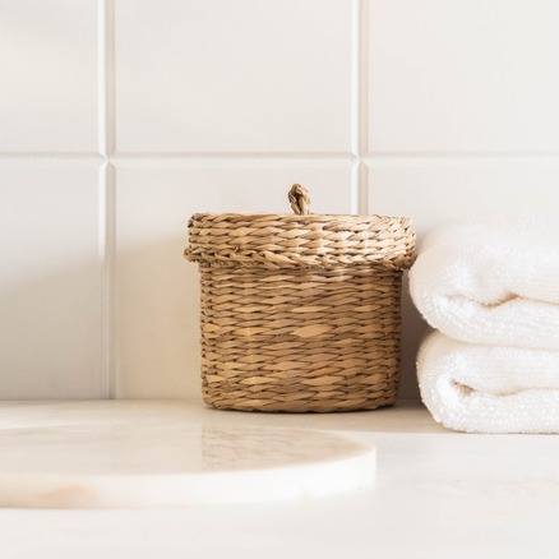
The woven seagrass basket vs the round marble tray, which is nearer the lens?

The round marble tray.

How far is the basket lid from me, looking through this camera?

Around 87.6 cm.

What distance separates pixel (250, 29) from the camera?

Around 98.5 cm.

How far off is pixel (172, 152) from whoever took this picture?

Around 98.7 cm.

Next, the distance between the basket lid at (300, 239) and the woven seagrass basket at (300, 308).

Around 3.9 cm.

Is pixel (461, 15) less than 200 cm away from where the picture was taken? (yes/no)

Yes.

distance from camera to pixel (156, 349)?

Around 99.4 cm.

what's the real distance the round marble tray at (121, 466) to pixel (461, 15)

Around 41.7 cm.

